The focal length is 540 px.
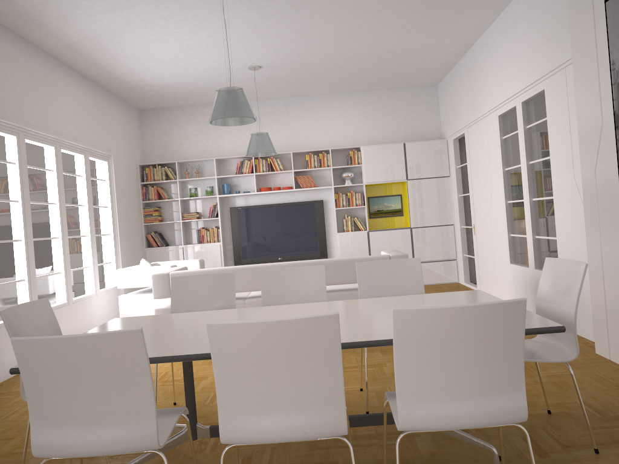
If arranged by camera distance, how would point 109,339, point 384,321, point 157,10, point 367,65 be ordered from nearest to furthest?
point 109,339 → point 384,321 → point 157,10 → point 367,65

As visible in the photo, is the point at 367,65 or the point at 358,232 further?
the point at 358,232

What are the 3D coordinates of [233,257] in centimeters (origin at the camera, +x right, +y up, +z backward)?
(-136, -65, -955)

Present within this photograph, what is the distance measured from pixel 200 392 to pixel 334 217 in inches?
214

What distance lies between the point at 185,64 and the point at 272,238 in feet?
11.3

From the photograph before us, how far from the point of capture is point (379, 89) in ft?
31.4

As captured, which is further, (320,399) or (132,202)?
(132,202)

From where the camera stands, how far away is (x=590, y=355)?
4.31 m

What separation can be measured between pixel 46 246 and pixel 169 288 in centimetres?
172

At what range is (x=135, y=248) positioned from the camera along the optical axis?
882cm

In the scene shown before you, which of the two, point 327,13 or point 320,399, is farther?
point 327,13

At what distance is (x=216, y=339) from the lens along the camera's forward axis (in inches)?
75.1

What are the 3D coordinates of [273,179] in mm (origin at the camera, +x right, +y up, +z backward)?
(-640, 742, -9544)

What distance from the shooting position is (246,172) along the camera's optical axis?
9.30 m

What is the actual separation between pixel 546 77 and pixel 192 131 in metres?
6.29

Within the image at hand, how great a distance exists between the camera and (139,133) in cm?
955

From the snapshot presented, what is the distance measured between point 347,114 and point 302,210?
6.28 feet

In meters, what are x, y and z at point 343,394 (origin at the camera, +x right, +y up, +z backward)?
(0.12, -0.64, -1.97)

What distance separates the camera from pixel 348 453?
2867mm

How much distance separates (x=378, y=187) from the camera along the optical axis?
9520mm

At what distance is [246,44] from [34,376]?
543 centimetres

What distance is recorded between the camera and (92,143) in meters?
7.45

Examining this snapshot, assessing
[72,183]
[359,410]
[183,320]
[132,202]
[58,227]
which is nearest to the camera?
[183,320]
